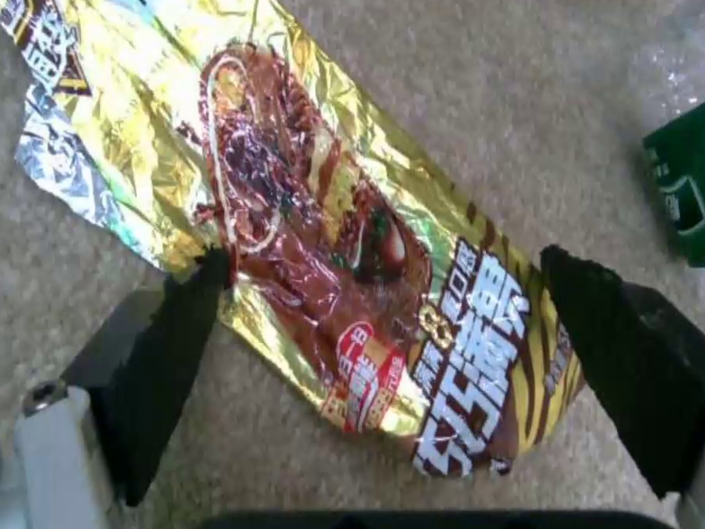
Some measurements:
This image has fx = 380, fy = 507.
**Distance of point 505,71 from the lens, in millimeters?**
160

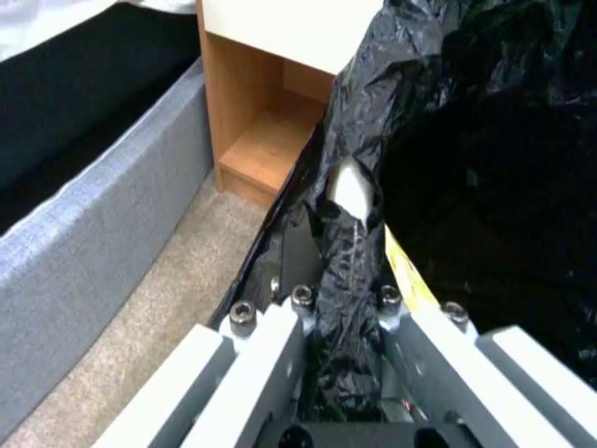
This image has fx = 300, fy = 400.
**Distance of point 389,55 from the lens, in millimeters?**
117

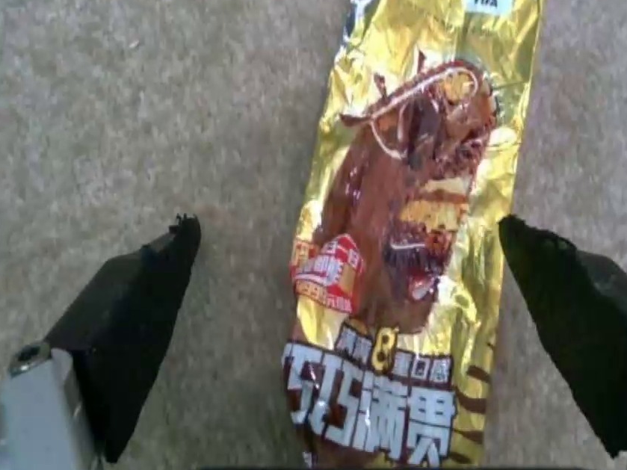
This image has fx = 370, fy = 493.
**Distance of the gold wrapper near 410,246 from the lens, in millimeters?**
124

